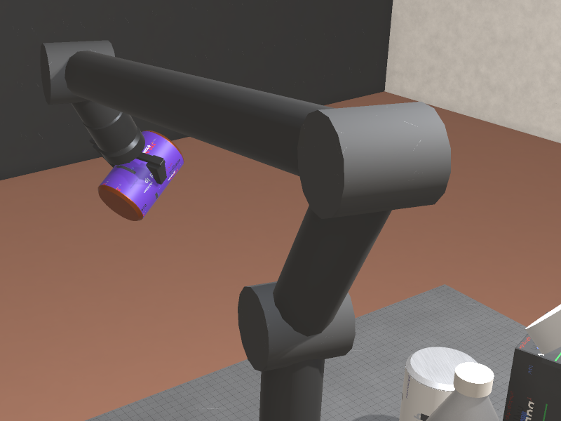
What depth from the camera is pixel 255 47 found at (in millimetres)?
4635

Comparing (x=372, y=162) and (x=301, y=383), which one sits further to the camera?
(x=301, y=383)

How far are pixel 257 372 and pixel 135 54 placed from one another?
330.1 centimetres

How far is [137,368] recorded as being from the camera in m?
2.56

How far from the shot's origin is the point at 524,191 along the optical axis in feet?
13.16

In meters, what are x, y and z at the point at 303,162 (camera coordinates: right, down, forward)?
(0.016, -0.033, 0.613)

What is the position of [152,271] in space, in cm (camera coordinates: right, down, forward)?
(-45.1, 21.4, 312.9)

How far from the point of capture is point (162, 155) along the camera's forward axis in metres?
1.22

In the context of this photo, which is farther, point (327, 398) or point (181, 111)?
point (327, 398)

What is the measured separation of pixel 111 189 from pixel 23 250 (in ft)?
7.15

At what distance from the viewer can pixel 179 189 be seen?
3853 millimetres

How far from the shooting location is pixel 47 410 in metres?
2.36

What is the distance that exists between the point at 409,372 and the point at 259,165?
11.003 feet

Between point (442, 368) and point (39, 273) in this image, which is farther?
point (39, 273)

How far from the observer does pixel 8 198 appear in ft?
12.04

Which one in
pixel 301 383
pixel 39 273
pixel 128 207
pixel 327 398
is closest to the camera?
pixel 301 383

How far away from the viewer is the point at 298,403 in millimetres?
767

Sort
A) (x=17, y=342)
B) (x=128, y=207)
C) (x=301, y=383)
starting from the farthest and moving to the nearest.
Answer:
(x=17, y=342) → (x=128, y=207) → (x=301, y=383)

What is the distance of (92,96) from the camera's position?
982 mm

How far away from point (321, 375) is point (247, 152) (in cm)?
21.0

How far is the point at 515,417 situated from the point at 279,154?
11.81 inches

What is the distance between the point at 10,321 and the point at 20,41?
1.44 metres

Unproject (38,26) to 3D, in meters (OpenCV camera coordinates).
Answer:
(-1.019, -0.777, 3.751)
